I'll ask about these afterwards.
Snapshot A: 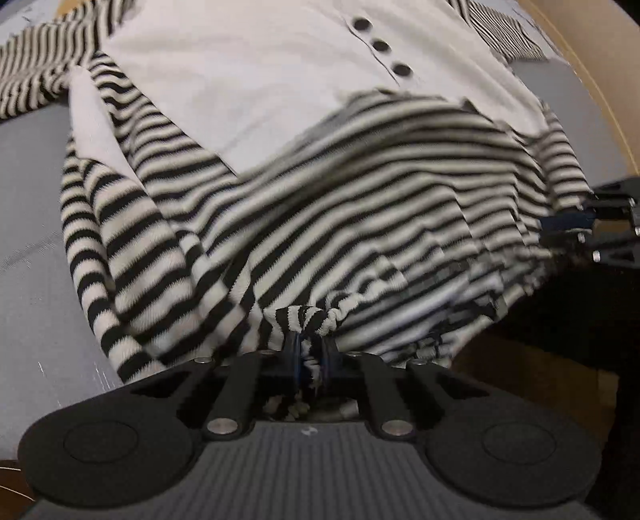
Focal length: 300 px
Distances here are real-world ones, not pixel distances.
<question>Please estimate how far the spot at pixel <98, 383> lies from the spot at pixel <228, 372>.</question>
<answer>4.7 in.</answer>
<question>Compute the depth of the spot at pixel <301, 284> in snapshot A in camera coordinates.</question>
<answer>6.7 in.</answer>
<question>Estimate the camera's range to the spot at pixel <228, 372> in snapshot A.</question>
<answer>3.4 in.</answer>
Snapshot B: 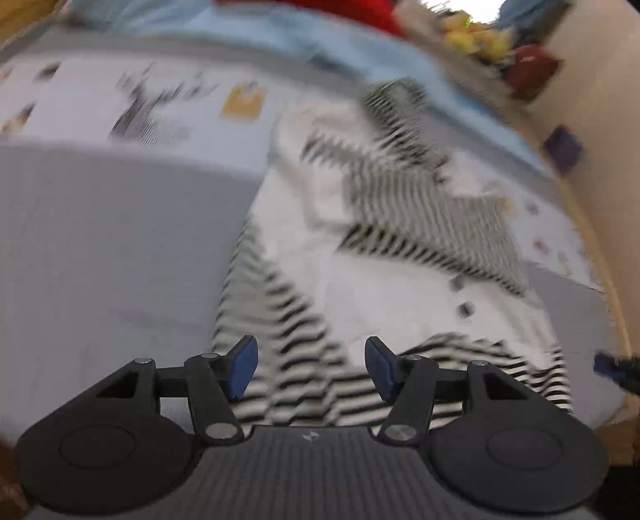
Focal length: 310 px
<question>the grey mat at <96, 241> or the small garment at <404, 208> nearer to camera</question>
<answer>The grey mat.</answer>
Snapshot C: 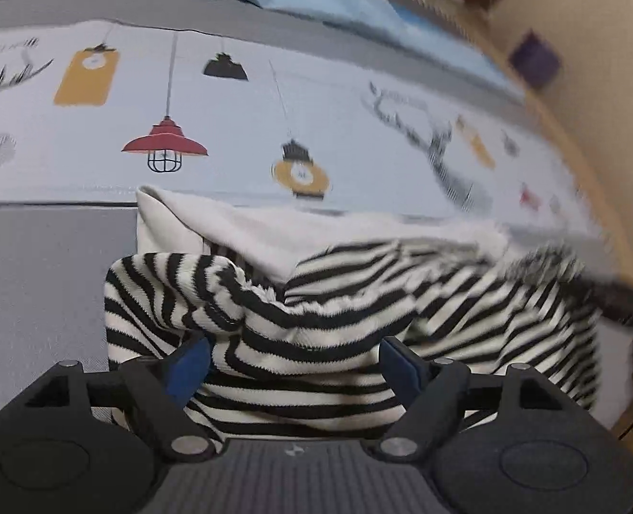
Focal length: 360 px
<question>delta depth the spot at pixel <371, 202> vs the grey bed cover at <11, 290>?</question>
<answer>7.6 in.</answer>
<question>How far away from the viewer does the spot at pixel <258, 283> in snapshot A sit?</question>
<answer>6.6 in.</answer>
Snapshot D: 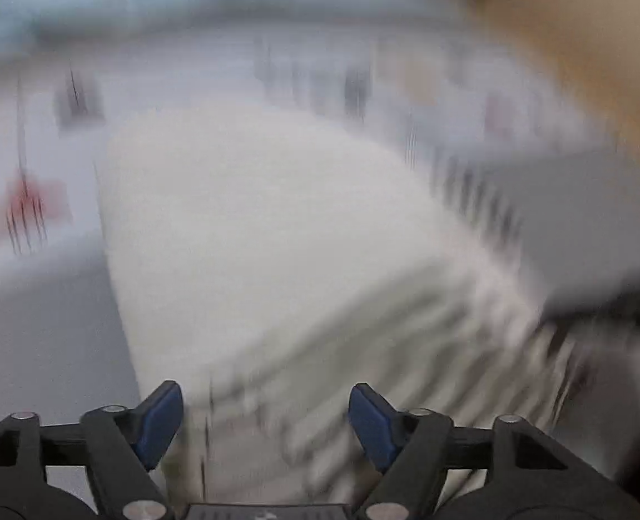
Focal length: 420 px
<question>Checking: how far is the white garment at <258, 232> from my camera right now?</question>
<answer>8.0 in.</answer>
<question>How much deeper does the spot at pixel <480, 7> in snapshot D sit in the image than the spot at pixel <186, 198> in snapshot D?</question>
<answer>28.7 in.</answer>
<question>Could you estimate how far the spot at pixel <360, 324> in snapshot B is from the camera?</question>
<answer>11.4 in.</answer>
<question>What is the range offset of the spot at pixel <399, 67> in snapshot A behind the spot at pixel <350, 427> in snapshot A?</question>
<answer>6.1 in.</answer>
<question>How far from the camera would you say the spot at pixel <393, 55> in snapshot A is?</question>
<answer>8.6 in.</answer>
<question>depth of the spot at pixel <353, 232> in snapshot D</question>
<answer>8.5 in.</answer>
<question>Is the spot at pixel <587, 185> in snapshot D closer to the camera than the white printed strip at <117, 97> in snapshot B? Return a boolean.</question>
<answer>False</answer>
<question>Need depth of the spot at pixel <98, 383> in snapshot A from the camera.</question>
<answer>5.3 in.</answer>
